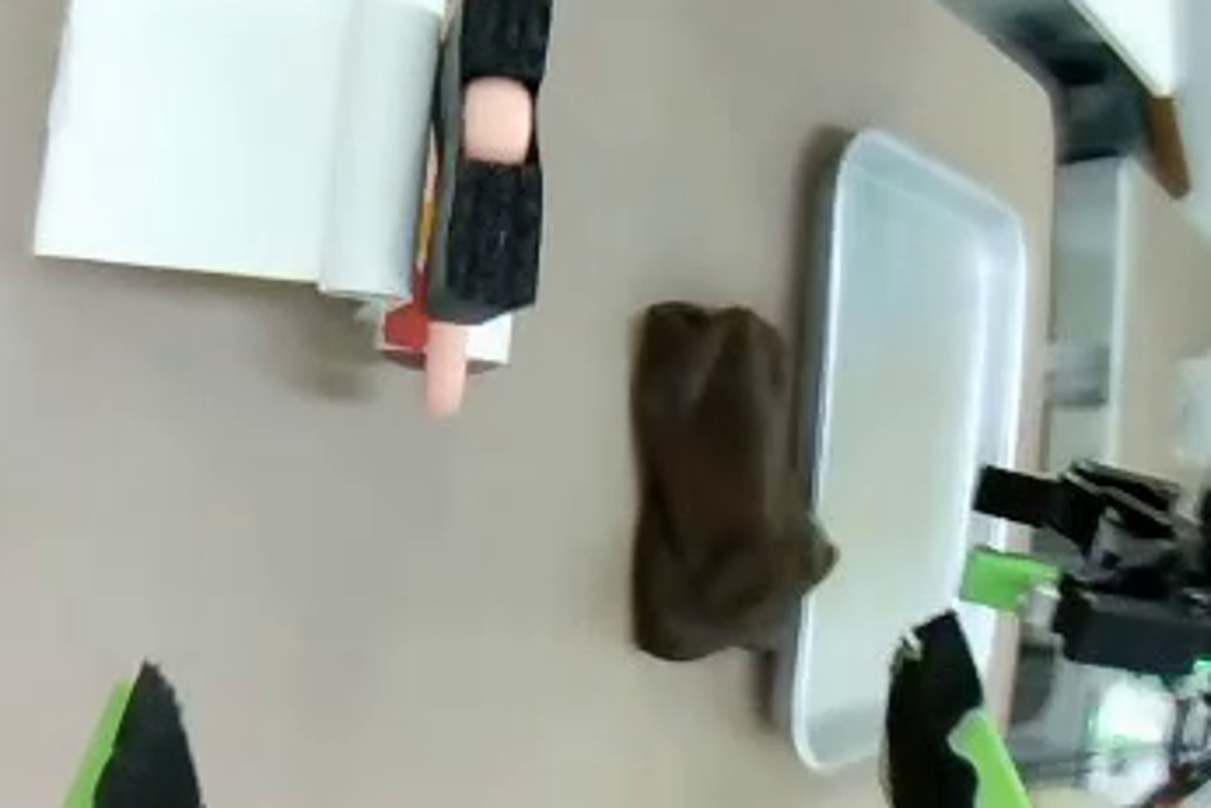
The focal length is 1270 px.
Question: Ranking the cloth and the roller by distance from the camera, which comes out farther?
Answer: The cloth, by depth.

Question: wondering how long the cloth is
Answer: About 6.1 inches, I think.

